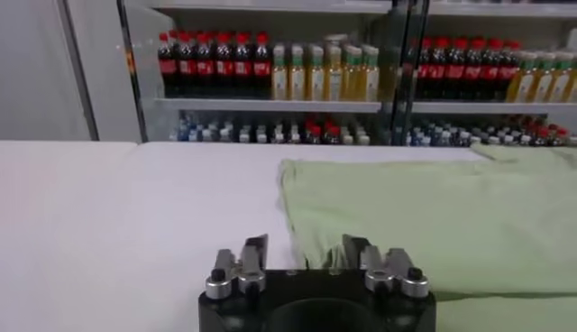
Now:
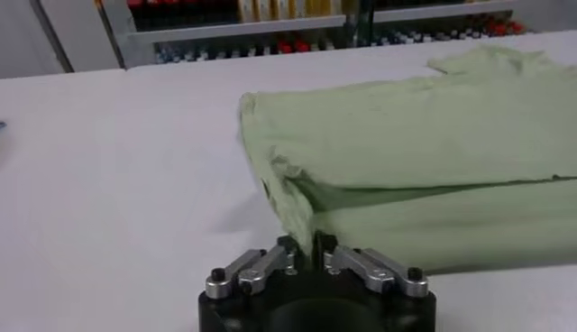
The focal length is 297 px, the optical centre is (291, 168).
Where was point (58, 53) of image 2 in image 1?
[85, 109]
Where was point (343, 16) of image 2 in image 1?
[379, 103]
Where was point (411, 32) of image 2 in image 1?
[446, 124]
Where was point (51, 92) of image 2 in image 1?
[37, 164]
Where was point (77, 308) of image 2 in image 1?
out of view
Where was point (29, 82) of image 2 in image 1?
[18, 147]
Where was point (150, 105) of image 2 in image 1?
[155, 200]
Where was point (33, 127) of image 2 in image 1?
out of view
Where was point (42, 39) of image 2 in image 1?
[74, 95]
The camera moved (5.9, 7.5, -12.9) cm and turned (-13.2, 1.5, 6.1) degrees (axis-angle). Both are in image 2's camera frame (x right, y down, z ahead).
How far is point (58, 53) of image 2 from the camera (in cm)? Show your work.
In image 1: (85, 109)
Lens distortion: small
Without the rotation = (85, 109) rotated by (13.2, -1.5, -6.1) degrees = (49, 57)
Shift in x = 49 − 58 = -9 px, too small to triangulate
Depth ≈ 171.3 cm
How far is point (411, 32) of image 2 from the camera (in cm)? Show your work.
In image 1: (446, 124)
Lens distortion: small
Without the rotation = (446, 124) rotated by (13.2, -1.5, -6.1) degrees = (437, 34)
Shift in x = 437 − 411 = 26 px
Pixels from centre = 437 − 291 = 146 px
Depth = (focal length × move right − pixels from centre × move ahead) / shift = (297 × 5.9 − 146 × (-12.9)) / 26 = (1752.3 − (-1883.4)) / 26 = 3635.7 / 26 = 139.8 cm
